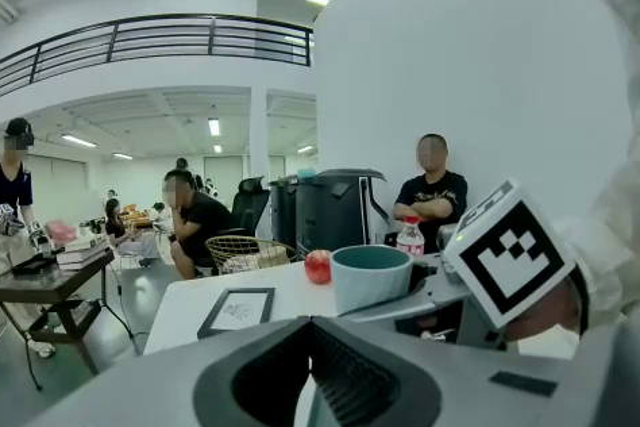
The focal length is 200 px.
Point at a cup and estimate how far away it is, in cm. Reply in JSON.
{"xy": [371, 276], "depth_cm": 15.7}
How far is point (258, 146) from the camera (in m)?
2.64
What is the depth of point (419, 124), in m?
1.36
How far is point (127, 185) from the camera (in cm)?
457.9
